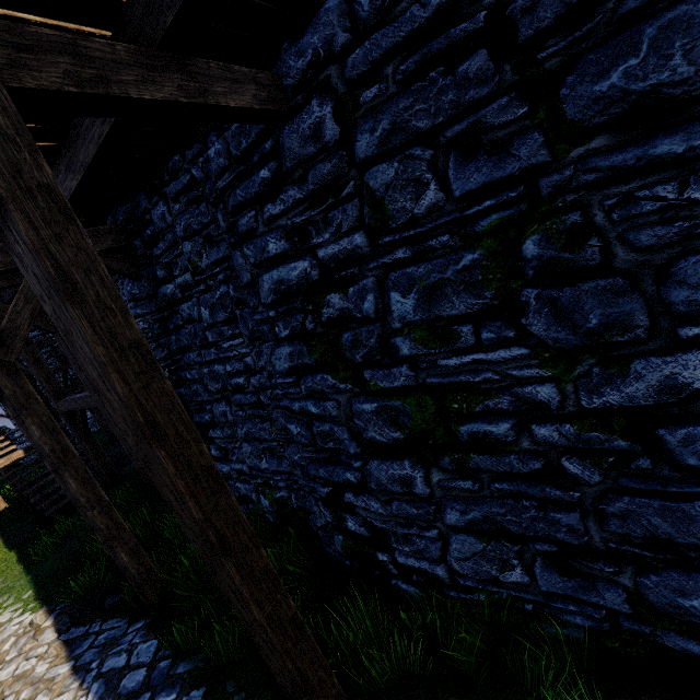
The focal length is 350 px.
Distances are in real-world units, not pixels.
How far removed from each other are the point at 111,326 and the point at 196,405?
176 inches

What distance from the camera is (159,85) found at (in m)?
2.35

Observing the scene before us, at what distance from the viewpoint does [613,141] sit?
2.10 metres

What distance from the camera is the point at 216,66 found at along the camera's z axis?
8.86 feet

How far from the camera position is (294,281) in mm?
3812

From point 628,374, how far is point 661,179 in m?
1.19

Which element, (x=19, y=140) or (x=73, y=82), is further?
(x=73, y=82)

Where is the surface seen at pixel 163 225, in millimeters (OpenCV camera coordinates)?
(-2756, -1834, 5172)

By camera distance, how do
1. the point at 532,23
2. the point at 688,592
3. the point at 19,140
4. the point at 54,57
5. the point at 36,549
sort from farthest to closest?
the point at 36,549 → the point at 688,592 → the point at 532,23 → the point at 54,57 → the point at 19,140

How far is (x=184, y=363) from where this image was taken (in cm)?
582

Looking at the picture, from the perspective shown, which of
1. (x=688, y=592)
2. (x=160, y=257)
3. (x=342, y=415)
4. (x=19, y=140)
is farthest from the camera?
(x=160, y=257)

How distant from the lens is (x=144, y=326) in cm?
586

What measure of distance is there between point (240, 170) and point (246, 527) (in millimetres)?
3532

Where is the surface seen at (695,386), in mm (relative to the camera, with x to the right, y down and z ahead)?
(2126, 226, 2156)

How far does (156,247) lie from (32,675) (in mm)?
6262

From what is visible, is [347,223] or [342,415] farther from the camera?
[342,415]

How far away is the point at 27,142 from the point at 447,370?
302 cm

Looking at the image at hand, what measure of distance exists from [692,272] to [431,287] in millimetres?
1594

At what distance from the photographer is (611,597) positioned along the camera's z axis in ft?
9.07

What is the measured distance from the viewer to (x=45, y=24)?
2.28m

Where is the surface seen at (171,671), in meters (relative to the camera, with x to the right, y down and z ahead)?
(-2.16, 3.88, 4.23)

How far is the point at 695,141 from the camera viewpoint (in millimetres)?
1896
